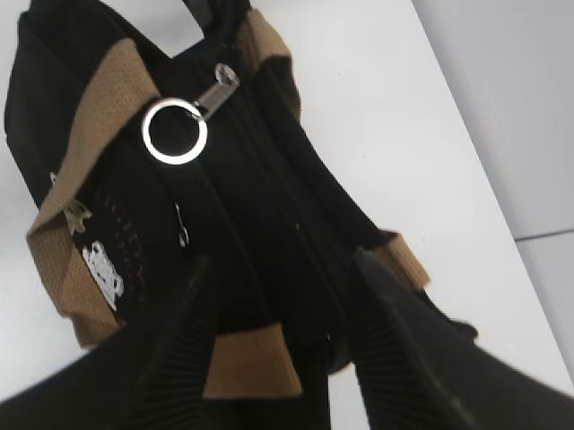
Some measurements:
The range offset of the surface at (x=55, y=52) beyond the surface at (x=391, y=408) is 11 centimetres.
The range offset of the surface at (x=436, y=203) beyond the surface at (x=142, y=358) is 39 centimetres.
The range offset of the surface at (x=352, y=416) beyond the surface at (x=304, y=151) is 17 centimetres.
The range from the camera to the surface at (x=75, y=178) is 21 centimetres.
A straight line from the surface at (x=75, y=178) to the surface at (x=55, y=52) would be 6 centimetres long.
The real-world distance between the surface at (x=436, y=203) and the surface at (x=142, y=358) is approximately 43 centimetres.
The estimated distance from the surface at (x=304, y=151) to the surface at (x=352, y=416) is 27 centimetres.
